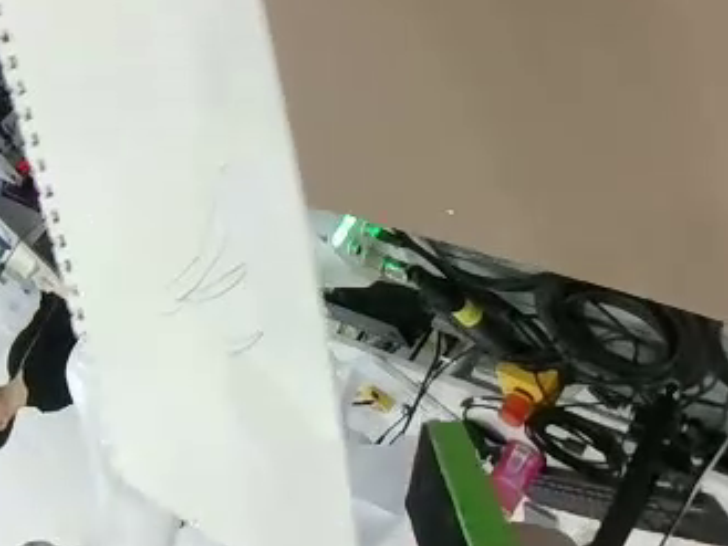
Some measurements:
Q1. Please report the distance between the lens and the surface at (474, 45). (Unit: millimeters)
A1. 420 mm

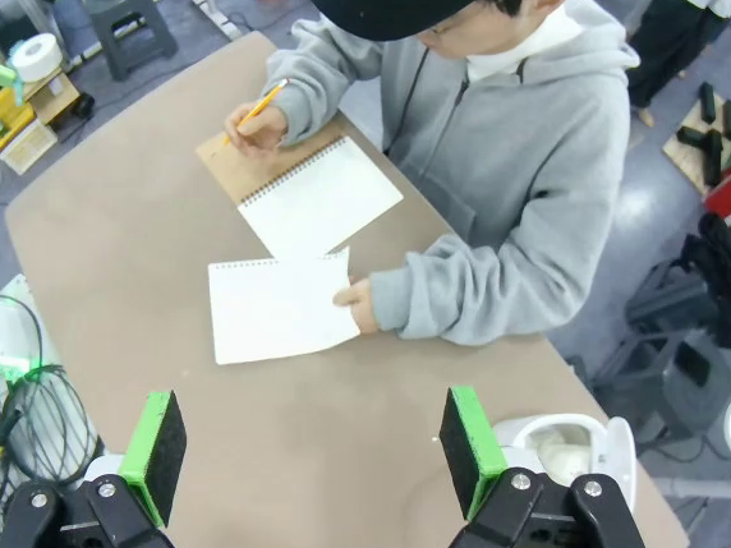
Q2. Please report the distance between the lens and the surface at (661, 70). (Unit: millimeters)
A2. 1492 mm

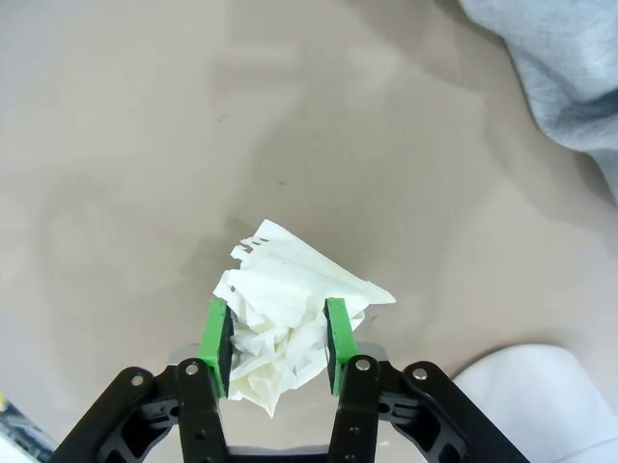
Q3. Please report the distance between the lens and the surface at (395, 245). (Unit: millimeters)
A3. 164 mm

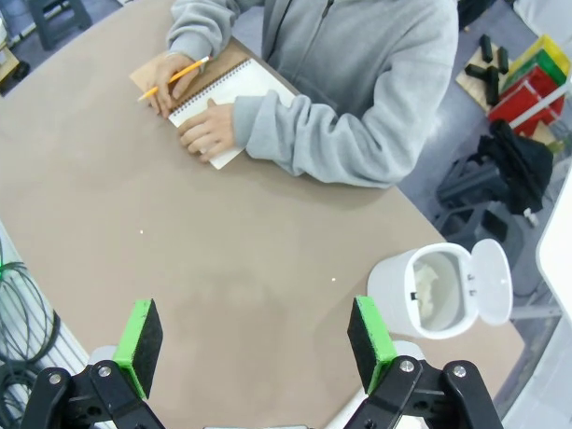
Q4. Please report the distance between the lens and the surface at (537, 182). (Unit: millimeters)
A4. 1176 mm

